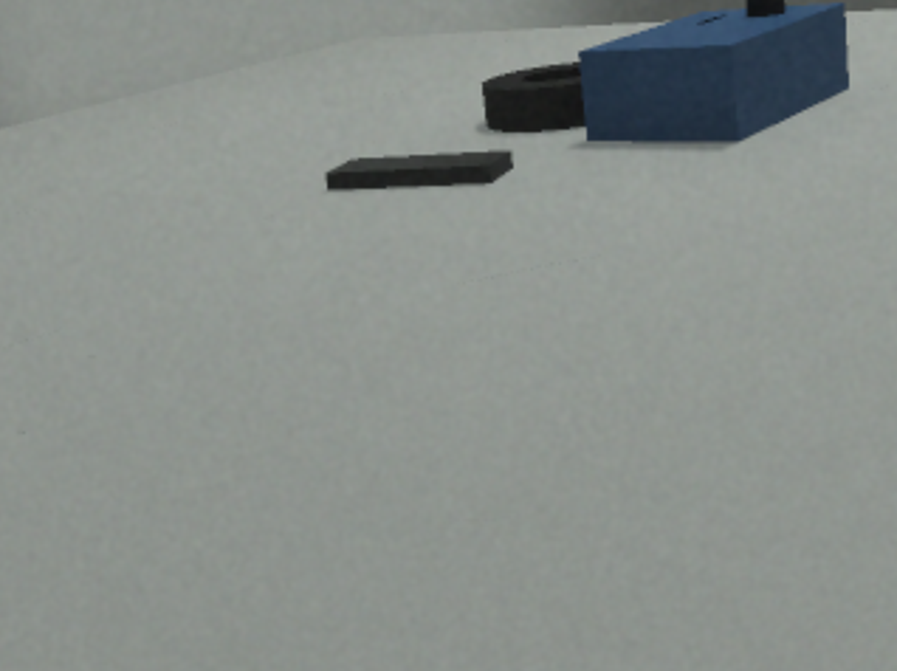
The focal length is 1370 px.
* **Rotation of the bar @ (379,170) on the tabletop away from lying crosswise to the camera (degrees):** 22
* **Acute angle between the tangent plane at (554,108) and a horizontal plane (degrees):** 90
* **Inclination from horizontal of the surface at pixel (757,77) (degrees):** 90
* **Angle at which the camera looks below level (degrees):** 18
